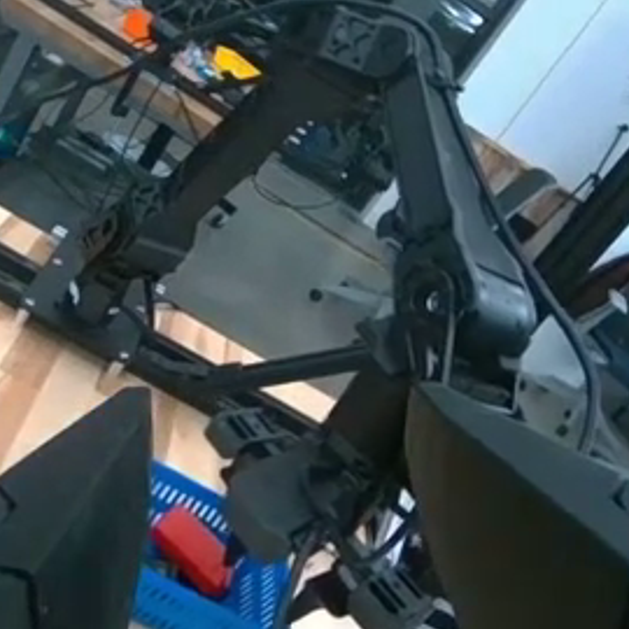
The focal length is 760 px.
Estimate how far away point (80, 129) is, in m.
3.118
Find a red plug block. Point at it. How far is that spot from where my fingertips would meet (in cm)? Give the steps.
Where the fingertips would meet: at (291, 419), depth ≈ 11.0 cm
Red plug block: at (187, 543), depth ≈ 57.4 cm
Ahead = object depth - fingertip depth = 57.4 - 11.0 = 46.4 cm
Right of the fingertips ≈ -3.5 cm
Down from the fingertips ≈ 17.6 cm
Straight-line distance = √(ahead² + right² + down²) = √(46.4² + (-3.5)² + 17.6²) = 49.7 cm
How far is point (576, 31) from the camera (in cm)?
399.8
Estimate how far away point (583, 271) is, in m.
0.748
